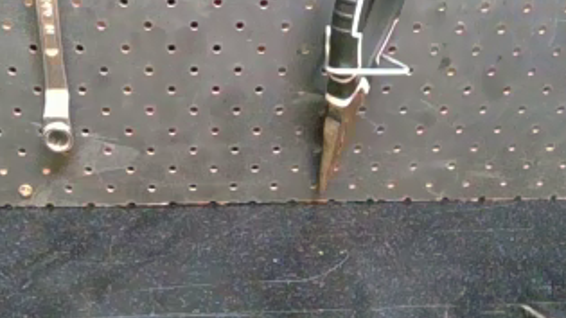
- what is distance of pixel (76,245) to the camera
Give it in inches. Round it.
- Approx. 13 inches
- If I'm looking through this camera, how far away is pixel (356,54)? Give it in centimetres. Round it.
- Approx. 31 centimetres
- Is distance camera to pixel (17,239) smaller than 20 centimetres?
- Nope
